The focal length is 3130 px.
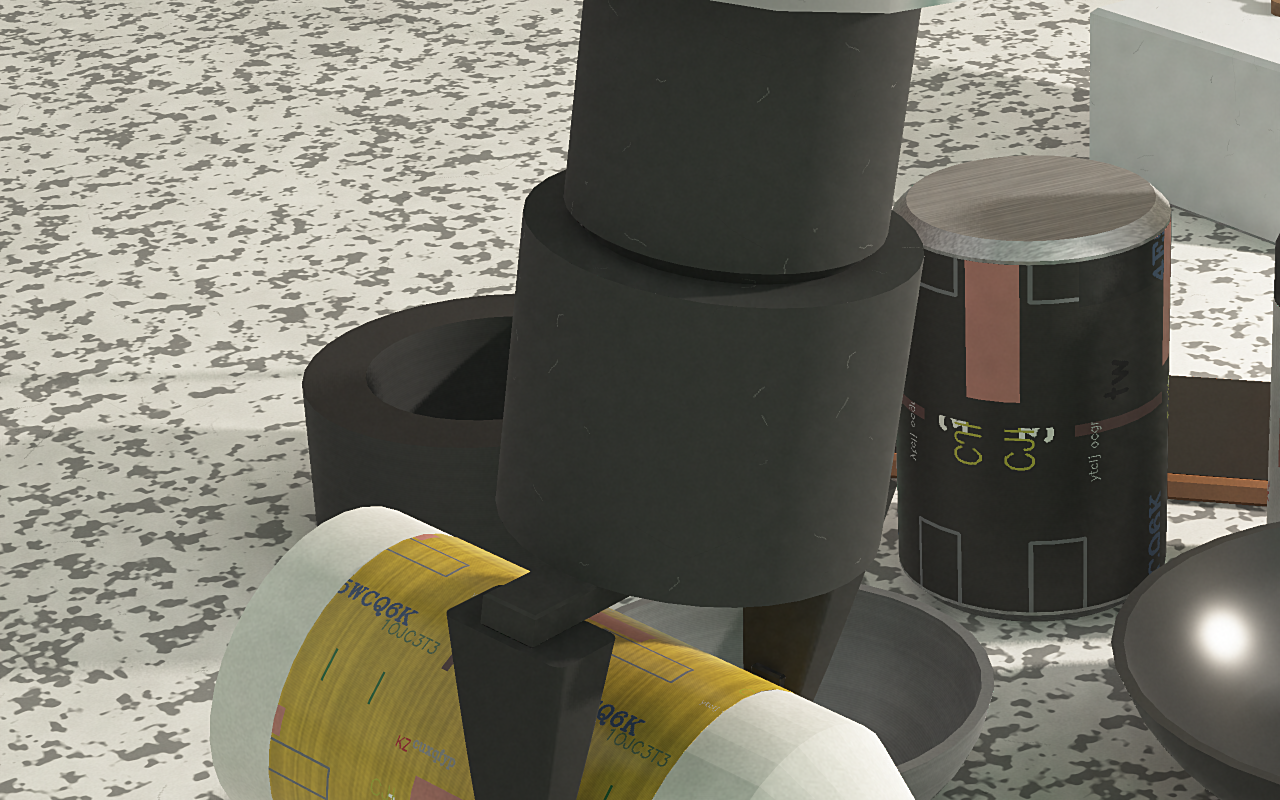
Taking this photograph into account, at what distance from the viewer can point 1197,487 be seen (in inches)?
35.64

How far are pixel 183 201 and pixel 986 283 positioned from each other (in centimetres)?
46.9

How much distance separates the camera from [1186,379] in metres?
0.97

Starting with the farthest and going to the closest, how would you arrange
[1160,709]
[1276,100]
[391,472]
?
[1276,100] > [391,472] > [1160,709]

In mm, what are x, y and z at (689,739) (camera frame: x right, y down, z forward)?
(8, 58, 531)

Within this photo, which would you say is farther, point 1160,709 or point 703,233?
point 1160,709

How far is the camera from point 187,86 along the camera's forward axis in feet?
4.34

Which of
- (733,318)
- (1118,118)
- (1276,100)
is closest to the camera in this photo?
(733,318)

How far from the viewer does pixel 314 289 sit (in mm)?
1101

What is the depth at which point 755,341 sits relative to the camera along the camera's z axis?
1.592 feet

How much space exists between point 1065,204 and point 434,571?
30.7cm

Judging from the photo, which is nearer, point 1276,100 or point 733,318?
point 733,318

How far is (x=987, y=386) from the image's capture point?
2.682 ft

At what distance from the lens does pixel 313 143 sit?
1.25 metres

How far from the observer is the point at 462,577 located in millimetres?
570

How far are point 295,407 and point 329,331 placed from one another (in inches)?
2.50

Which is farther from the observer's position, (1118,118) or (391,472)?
(1118,118)

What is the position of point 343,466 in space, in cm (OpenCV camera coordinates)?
(-8.3, 1.9, 87.7)

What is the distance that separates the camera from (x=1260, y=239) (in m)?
1.10

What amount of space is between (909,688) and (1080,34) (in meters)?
0.60

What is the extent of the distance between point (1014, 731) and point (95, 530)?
29.4 cm

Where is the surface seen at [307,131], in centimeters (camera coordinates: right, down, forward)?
(-13.4, -10.8, 126.1)

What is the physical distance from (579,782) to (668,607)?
27.9cm
